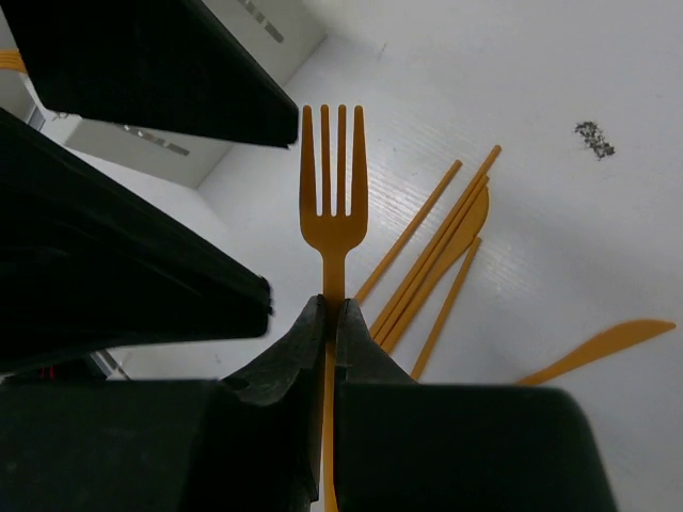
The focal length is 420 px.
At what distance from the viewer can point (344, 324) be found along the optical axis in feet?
0.37

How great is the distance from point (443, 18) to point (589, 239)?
199 millimetres

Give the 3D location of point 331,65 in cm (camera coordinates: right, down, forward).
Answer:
(-1.7, -16.0, 35.6)

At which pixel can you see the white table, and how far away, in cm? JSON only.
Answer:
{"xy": [555, 64], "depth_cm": 28.5}

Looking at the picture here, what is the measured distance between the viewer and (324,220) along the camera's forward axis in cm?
13.8

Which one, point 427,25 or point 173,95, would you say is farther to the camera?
point 427,25

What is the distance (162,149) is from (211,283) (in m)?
0.31

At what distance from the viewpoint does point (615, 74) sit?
26.9 centimetres

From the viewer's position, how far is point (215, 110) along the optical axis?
122mm

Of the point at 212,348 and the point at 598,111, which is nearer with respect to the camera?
the point at 598,111

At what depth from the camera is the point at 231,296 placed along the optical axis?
7.8 cm

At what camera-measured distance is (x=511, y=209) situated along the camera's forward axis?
0.29 meters

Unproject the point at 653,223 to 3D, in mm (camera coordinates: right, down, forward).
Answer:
(184, -18, 252)

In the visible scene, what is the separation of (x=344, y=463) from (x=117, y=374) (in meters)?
0.46

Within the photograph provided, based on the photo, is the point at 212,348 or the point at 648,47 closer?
the point at 648,47

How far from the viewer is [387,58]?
0.34 metres

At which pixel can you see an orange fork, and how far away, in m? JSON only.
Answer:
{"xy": [333, 229], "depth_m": 0.139}

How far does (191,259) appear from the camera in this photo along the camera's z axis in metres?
0.07

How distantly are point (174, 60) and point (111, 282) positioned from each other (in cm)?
7.1
